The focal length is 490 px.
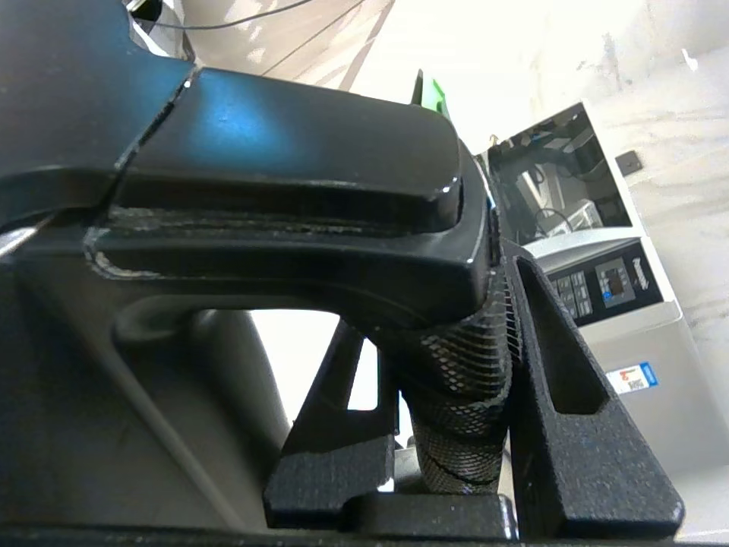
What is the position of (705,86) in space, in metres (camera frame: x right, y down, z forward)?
(0.904, -0.496, 1.208)

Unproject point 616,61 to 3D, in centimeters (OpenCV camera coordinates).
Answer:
(75.6, -63.8, 139.5)

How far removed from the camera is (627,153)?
1.219 meters

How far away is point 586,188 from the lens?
616 mm

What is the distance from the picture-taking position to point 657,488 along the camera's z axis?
0.204 ft

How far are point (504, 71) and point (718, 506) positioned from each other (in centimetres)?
128.1

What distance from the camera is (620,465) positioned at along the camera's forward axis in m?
0.065

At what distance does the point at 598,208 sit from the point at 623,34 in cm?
109.4

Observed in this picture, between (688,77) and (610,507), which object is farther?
(688,77)

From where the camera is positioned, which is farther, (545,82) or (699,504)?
(545,82)

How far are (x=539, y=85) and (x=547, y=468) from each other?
163.8 cm

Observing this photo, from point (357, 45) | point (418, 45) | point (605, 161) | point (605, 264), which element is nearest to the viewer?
point (605, 264)

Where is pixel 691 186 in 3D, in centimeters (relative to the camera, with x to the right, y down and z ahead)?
(72.6, -19.3, 101.5)

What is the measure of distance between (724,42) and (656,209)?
0.685 metres

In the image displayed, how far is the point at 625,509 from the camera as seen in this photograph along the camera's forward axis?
59mm

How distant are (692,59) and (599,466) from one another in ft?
5.551

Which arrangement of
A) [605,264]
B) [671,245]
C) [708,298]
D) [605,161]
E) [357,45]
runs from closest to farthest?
[605,264]
[605,161]
[708,298]
[671,245]
[357,45]

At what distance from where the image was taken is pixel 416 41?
123.3 cm

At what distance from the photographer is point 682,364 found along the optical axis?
492mm

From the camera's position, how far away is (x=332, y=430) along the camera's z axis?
80 mm

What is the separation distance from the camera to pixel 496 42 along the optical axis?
143.6 centimetres

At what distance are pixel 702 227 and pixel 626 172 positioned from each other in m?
0.282

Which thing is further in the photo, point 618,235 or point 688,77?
point 688,77
